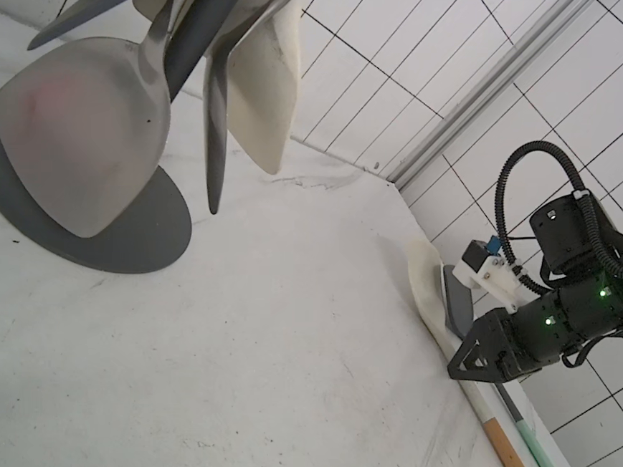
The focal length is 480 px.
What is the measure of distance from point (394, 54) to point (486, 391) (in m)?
0.45

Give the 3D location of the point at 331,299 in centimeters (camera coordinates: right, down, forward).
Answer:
(2.4, 6.2, 47.7)

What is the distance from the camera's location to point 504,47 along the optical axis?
77.2cm

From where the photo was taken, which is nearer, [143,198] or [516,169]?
[143,198]

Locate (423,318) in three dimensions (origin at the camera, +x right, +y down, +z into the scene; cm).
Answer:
(13.9, 9.7, 57.0)

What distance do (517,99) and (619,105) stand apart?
6.12 inches

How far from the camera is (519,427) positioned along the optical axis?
0.57m

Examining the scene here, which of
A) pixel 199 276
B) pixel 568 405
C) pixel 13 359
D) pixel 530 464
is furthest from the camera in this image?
pixel 568 405

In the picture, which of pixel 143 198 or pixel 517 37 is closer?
pixel 143 198

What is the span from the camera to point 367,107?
747 millimetres

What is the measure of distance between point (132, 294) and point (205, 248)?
8.6cm

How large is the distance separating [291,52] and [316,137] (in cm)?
44.2

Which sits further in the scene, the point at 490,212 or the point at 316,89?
the point at 490,212

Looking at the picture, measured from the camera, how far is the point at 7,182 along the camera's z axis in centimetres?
31.1

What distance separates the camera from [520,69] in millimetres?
783

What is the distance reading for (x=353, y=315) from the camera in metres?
0.49

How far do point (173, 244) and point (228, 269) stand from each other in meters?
0.05

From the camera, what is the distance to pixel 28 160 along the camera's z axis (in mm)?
306

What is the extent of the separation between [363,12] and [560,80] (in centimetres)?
35.4

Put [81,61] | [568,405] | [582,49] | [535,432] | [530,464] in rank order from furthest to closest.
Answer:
[582,49], [568,405], [535,432], [530,464], [81,61]

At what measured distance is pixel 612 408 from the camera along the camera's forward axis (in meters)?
0.62

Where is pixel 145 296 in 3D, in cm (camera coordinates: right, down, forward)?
(-10.5, 4.0, 32.8)

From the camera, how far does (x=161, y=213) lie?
383 millimetres
